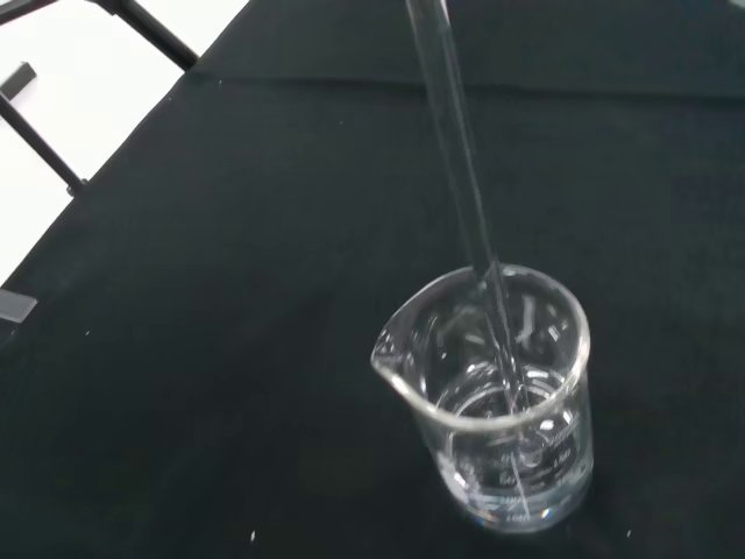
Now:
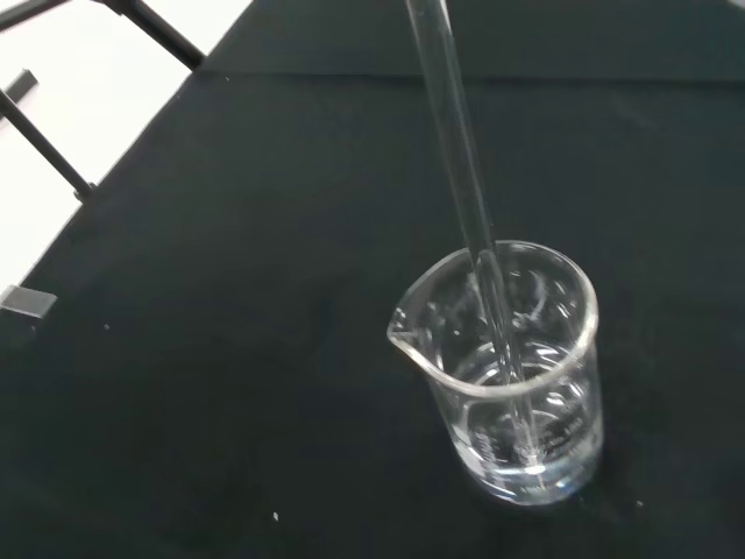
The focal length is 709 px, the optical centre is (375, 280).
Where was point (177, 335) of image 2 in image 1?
[160, 345]
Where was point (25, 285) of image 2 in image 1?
[7, 288]
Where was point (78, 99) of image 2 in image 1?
[75, 94]
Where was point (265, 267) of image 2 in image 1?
[253, 276]
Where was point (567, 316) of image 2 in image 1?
[558, 341]
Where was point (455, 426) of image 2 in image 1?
[439, 454]
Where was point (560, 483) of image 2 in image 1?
[547, 512]
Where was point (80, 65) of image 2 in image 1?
[78, 60]
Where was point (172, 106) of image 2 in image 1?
[164, 108]
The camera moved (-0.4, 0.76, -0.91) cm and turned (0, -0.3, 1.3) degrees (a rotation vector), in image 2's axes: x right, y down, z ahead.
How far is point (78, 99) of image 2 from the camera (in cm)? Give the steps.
Same point in image 1: (75, 94)
Lens distortion: small
Corrected for the turn = (75, 94) rotated by (0, 0.3, -1.3) degrees = (75, 101)
Disparity in x = 75 - 78 = -3 px, too small to triangulate
Estimated depth ~ 202.4 cm
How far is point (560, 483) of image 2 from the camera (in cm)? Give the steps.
Same point in image 1: (547, 512)
Lens distortion: small
Corrected for the turn = (547, 512) rotated by (0, 0.3, -1.3) degrees = (556, 508)
Disparity in y = 508 - 483 = 25 px
Pixels from centre = 508 - 280 = 228 px
Depth = (focal length * move down - pixels from centre * move ahead) / disparity = (709 * 0.76 - 228 * (-0.91)) / 25 = (538.84 - (-207.48)) / 25 = 746.32 / 25 = 29.9 cm
